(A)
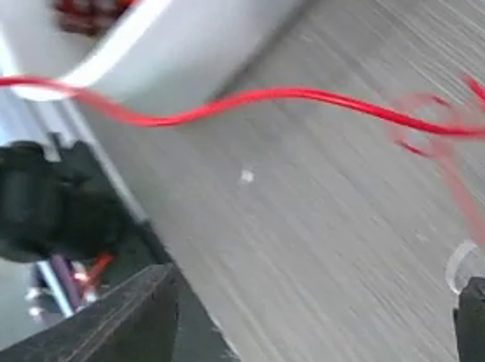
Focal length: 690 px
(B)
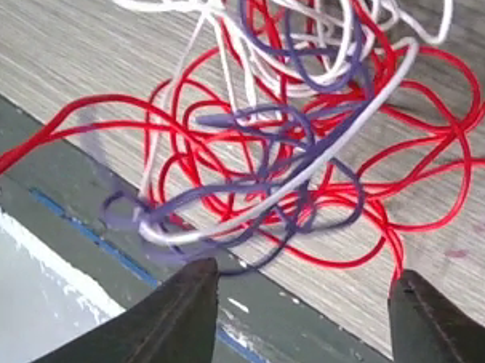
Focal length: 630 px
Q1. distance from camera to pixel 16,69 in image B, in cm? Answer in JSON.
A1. {"answer_cm": 34.6}

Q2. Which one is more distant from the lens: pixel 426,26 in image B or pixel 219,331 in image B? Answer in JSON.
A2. {"answer": "pixel 219,331 in image B"}

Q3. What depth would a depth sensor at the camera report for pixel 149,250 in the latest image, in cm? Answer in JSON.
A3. {"answer_cm": 34.4}

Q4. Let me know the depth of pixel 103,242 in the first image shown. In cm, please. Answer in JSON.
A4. {"answer_cm": 62.9}

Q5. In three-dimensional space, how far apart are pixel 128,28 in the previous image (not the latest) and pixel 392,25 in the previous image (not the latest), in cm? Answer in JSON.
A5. {"answer_cm": 20.2}

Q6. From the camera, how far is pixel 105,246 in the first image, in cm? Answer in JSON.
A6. {"answer_cm": 63.4}

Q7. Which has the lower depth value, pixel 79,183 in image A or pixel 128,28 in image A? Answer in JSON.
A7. {"answer": "pixel 128,28 in image A"}

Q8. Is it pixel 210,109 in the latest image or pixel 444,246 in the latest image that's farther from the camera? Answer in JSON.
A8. {"answer": "pixel 210,109 in the latest image"}

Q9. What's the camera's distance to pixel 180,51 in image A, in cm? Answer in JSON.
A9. {"answer_cm": 53.0}

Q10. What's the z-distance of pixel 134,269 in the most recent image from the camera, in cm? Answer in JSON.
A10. {"answer_cm": 36.2}

